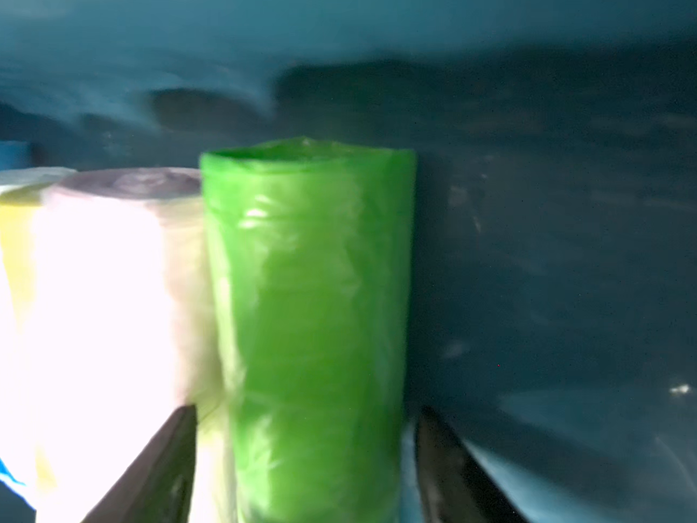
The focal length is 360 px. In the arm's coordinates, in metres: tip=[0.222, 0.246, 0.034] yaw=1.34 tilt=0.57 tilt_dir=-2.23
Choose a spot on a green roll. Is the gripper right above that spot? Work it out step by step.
Green roll: at (311, 290)
Where the gripper would land: (310, 429)
Error right in the image ≈ 0.009 m
Error up in the image ≈ 0.044 m
Image right, in the arm's axes = (cos(yaw), sin(yaw)) = (cos(1.34), sin(1.34)) = (0.229, 0.973)
Image up, in the arm's axes = (-sin(yaw), cos(yaw)) = (-0.973, 0.229)
Move = error right * image right + error up * image up = 0.009 * (0.229, 0.973) + 0.044 * (-0.973, 0.229) = (-0.041, 0.019) m
New position = tip + move = (0.222, 0.246) + (-0.041, 0.019) = (0.181, 0.265) m
Length of the move = sqrt((-0.041)^2 + 0.019^2) = 0.045 m
Lined up (within 0.02 m)? 0.045 >= 0.02, so no
